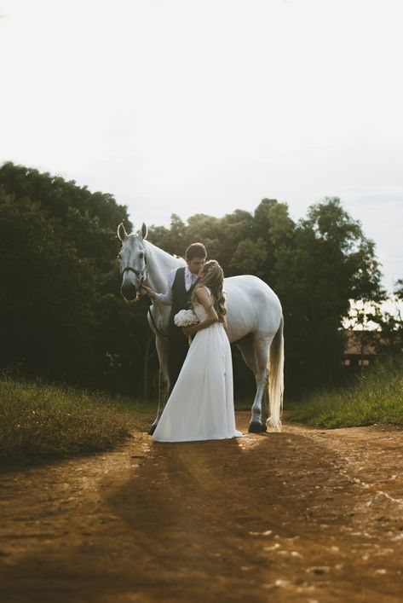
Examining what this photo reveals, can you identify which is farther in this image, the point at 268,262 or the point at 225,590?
the point at 268,262

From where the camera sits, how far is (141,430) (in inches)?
411

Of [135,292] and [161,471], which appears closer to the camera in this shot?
[161,471]

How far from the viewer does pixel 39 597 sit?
9.78 ft

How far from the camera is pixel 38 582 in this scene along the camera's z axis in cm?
317

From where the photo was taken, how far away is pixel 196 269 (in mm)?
9242

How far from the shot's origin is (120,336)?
33.0m

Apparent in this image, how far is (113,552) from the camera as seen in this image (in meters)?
3.66

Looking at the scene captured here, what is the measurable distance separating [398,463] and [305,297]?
30818 mm

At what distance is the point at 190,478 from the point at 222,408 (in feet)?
9.01

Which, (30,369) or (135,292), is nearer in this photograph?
(135,292)

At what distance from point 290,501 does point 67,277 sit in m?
20.9

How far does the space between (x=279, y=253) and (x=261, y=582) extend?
3663 centimetres

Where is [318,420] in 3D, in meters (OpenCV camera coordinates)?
(2.54, 2.59, 14.49)

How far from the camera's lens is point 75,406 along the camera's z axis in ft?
33.3

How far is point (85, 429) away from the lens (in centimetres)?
806

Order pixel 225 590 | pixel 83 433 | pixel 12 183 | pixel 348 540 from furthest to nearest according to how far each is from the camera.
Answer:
pixel 12 183 → pixel 83 433 → pixel 348 540 → pixel 225 590

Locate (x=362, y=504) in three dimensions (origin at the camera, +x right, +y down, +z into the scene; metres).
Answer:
(1.18, 1.48, 4.88)

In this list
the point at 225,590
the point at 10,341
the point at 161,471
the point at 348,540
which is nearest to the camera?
the point at 225,590

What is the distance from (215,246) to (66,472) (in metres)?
33.7

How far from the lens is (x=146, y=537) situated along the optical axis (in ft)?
13.0

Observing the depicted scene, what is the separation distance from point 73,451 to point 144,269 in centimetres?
299

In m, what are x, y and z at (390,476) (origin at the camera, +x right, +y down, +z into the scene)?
(1.69, 1.56, 5.97)
